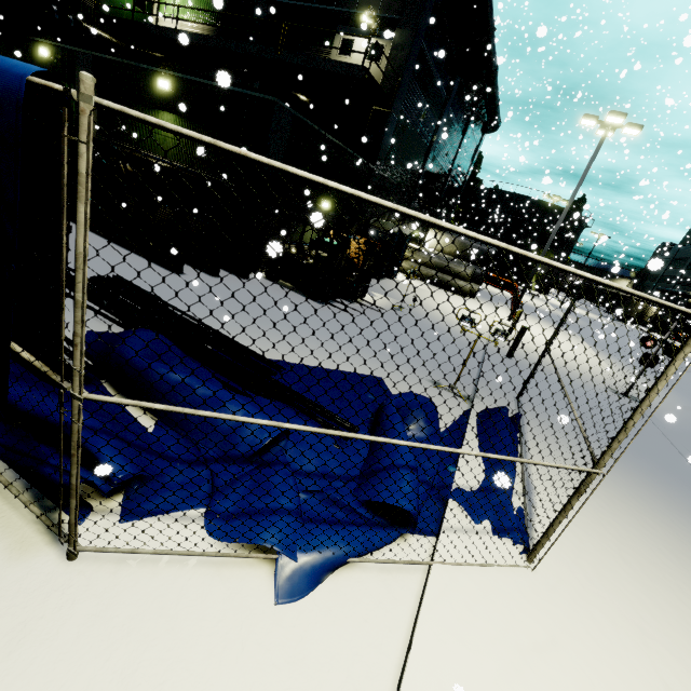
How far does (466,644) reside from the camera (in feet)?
9.40

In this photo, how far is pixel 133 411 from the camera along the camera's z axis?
427 cm

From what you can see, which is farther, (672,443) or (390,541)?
(672,443)

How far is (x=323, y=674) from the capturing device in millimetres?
2500

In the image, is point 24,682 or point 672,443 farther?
point 672,443

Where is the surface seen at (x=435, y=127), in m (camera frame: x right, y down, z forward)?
(5.83, -14.08, 22.36)

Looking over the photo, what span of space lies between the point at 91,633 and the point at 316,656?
1568 millimetres

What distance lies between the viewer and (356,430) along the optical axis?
4969 millimetres

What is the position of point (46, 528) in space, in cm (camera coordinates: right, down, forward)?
(-232, 142, 269)

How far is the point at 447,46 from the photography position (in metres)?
19.0

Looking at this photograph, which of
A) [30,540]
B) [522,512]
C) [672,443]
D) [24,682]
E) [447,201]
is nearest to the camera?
[24,682]

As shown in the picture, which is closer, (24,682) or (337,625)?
(24,682)

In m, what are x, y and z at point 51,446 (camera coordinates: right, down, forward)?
(-2.86, 0.98, 3.36)

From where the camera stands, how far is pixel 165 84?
11.0 m

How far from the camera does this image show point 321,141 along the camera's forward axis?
12664 mm

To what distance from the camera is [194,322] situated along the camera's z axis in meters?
7.11

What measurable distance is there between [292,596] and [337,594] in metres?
0.43

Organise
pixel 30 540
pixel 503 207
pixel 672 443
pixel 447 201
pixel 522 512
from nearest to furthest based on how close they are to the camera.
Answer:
pixel 30 540 < pixel 522 512 < pixel 672 443 < pixel 447 201 < pixel 503 207

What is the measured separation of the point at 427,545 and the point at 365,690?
5.07ft

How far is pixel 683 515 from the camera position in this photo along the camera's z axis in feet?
19.3

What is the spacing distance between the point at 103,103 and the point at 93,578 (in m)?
3.14

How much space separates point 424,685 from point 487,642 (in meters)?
0.75

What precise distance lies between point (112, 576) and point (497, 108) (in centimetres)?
3585
